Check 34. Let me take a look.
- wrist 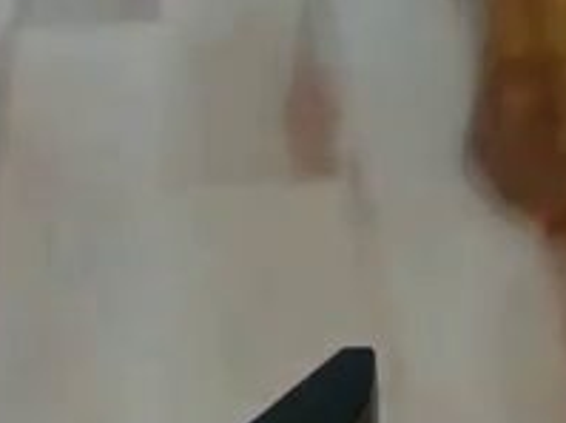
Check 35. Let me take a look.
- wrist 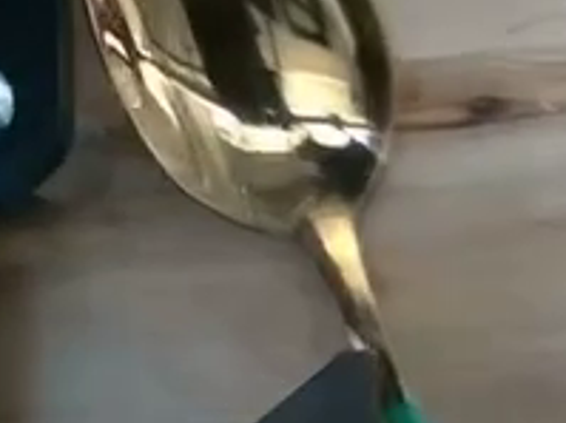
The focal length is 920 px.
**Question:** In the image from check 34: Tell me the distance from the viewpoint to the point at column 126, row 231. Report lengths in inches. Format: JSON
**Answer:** {"result_in": 8.8}

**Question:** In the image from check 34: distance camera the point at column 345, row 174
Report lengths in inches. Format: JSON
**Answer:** {"result_in": 9.3}

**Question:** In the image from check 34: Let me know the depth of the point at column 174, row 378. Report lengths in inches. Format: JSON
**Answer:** {"result_in": 7.8}

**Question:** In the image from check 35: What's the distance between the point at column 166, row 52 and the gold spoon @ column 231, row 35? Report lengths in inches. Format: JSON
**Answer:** {"result_in": 0.3}

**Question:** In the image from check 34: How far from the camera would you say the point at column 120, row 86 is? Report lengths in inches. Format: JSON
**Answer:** {"result_in": 10.1}

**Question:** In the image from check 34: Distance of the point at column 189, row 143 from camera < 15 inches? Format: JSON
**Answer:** {"result": true}

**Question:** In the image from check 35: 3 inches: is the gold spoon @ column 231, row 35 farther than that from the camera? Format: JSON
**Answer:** {"result": true}

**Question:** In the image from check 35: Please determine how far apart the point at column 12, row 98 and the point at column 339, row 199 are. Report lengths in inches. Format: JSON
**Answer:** {"result_in": 1.6}

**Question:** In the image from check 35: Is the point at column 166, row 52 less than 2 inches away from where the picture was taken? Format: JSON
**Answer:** {"result": false}

